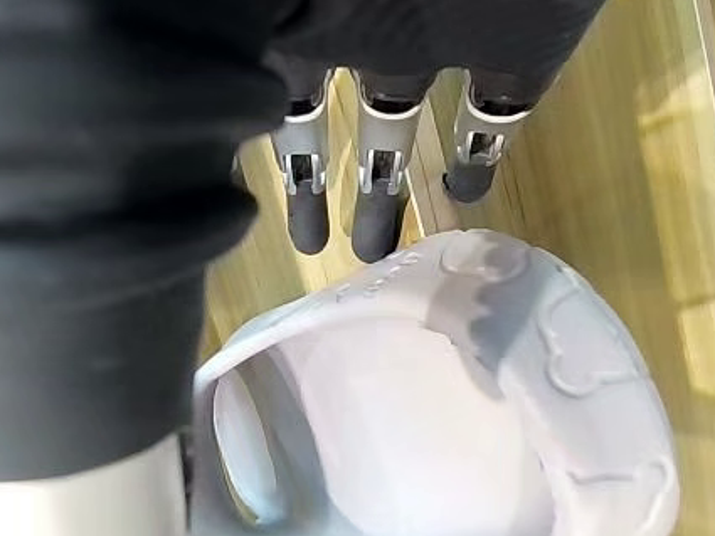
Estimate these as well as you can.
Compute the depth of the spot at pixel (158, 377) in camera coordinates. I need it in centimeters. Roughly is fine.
About 5 cm.
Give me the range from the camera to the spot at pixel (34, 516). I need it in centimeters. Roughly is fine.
About 5 cm.
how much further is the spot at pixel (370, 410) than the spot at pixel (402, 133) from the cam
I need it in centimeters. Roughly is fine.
About 4 cm.
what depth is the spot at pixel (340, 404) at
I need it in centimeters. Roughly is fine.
About 17 cm.
